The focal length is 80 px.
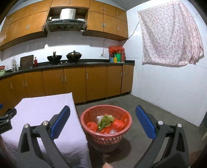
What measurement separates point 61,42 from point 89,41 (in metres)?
0.672

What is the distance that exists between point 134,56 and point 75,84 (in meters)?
1.464

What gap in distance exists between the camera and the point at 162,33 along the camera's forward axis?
91.8cm

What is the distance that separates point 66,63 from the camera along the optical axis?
120.5 centimetres

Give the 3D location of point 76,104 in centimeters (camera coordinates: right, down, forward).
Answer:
(-52.3, 38.3, 146.0)

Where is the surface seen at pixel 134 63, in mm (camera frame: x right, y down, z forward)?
(758, -509, 1755)

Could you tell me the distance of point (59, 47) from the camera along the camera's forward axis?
1.457 m

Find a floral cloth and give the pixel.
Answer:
(169, 34)

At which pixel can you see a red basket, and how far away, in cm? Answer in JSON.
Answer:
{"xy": [121, 137], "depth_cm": 35.1}

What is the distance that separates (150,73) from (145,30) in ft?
3.149

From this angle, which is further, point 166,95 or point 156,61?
point 156,61

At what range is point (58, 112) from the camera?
0.405 m

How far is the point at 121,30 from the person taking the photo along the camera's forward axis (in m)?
1.627

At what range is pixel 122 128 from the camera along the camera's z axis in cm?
40.1

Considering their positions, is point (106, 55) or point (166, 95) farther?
point (106, 55)

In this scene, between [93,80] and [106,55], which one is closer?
[93,80]

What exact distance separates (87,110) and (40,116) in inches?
12.09

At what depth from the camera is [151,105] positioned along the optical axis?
1.355 metres

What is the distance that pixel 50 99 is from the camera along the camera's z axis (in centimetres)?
55.2
